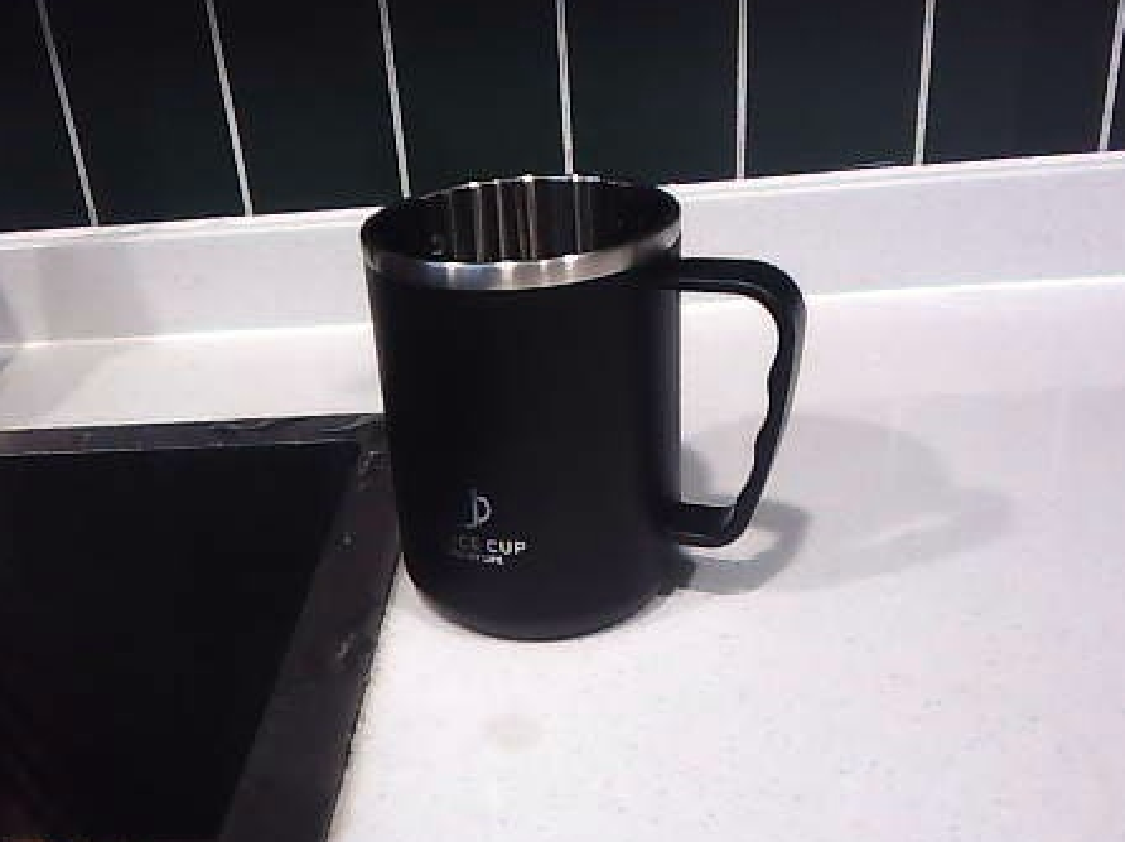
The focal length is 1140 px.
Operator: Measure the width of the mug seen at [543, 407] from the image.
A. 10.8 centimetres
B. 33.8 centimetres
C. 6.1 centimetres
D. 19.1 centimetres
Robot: A.
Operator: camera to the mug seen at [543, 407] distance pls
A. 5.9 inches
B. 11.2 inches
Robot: B.
